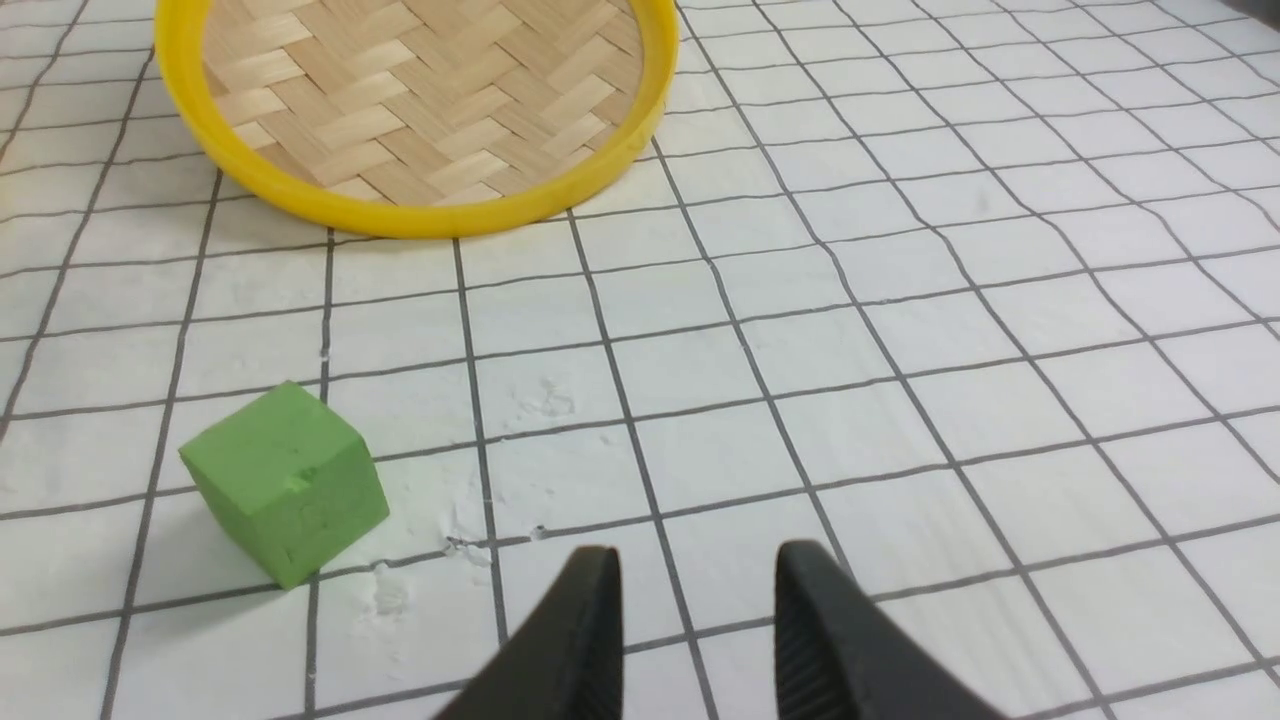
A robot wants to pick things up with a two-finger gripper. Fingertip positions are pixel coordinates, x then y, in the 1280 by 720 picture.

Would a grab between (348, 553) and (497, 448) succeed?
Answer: No

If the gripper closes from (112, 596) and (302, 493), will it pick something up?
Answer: No

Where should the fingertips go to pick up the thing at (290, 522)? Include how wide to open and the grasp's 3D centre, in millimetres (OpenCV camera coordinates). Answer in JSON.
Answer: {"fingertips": [[211, 566], [378, 459]], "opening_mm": 52, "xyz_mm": [-100, 37, 254]}

